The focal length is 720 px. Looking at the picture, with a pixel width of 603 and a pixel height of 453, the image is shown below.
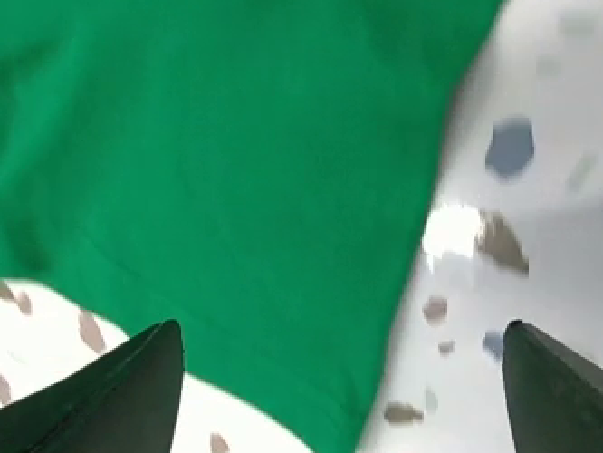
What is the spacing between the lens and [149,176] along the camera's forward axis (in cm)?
23.4

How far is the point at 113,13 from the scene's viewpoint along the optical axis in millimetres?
219

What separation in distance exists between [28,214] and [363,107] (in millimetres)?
137

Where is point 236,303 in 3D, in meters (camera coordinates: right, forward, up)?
(-0.021, 0.235, -0.025)

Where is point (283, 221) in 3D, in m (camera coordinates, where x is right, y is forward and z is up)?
(-0.005, 0.216, 0.001)

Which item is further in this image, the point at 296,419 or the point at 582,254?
the point at 296,419

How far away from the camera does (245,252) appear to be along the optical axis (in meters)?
0.227

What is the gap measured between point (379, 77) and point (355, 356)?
8.6cm

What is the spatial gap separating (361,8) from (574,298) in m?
0.093

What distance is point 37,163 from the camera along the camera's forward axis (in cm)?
25.3

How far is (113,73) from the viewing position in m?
0.227

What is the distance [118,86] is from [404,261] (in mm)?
105

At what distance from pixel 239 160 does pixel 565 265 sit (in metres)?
0.098

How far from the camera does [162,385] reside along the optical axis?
132 mm

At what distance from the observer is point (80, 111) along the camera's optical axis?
0.237 meters

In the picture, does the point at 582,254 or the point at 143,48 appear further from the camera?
the point at 143,48

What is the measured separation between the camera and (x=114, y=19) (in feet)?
0.719

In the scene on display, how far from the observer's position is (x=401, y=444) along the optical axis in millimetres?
224

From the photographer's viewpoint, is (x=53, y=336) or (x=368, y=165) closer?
(x=368, y=165)

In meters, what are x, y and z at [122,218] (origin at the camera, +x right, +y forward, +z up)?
(-0.060, 0.245, 0.003)

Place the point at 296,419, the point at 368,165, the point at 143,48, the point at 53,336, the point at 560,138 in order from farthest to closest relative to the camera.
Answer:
the point at 53,336, the point at 296,419, the point at 143,48, the point at 368,165, the point at 560,138

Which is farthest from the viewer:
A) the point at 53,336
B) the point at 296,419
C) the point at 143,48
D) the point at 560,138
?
the point at 53,336

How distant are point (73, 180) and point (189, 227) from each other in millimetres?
47
